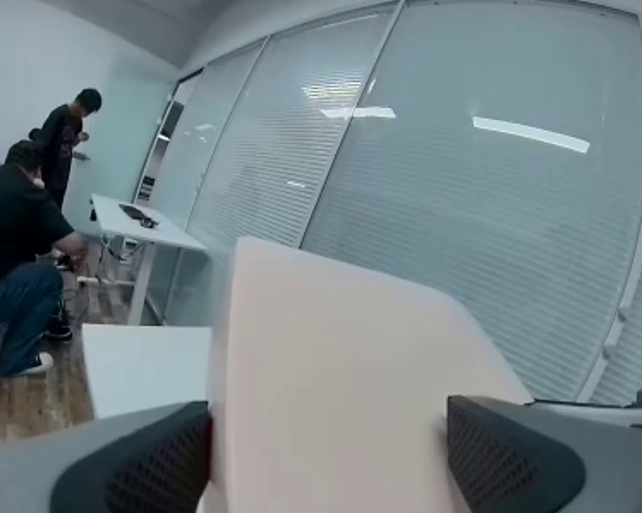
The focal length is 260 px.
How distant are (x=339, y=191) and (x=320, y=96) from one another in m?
0.584

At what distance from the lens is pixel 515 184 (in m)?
0.652

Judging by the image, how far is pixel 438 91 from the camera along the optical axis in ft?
2.785

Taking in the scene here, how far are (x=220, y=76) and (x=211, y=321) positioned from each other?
217.0 cm

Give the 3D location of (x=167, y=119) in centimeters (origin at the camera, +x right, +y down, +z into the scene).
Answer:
(-207.7, -187.7, 306.8)

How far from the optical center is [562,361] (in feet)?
1.626

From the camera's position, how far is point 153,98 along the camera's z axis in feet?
9.364

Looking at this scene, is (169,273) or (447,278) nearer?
(447,278)

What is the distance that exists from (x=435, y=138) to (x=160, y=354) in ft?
3.304

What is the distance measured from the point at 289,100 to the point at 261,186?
20.78 inches

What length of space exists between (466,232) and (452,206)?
96mm

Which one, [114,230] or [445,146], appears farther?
[114,230]

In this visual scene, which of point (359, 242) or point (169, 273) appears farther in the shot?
point (169, 273)

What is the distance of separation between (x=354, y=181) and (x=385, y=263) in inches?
14.08

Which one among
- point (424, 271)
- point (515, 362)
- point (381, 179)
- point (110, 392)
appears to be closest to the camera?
point (110, 392)

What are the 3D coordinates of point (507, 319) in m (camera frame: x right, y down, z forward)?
(0.519, 0.171, 0.608)

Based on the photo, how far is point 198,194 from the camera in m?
1.766

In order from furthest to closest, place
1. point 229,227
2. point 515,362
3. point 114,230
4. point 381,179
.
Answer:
point 229,227, point 114,230, point 381,179, point 515,362

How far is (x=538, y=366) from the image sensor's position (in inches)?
20.91

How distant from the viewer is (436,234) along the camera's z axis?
30.52 inches

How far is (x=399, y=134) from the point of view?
3.008 feet

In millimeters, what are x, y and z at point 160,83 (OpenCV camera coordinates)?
(-2135, -2325, 2848)

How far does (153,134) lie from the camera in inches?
119.13
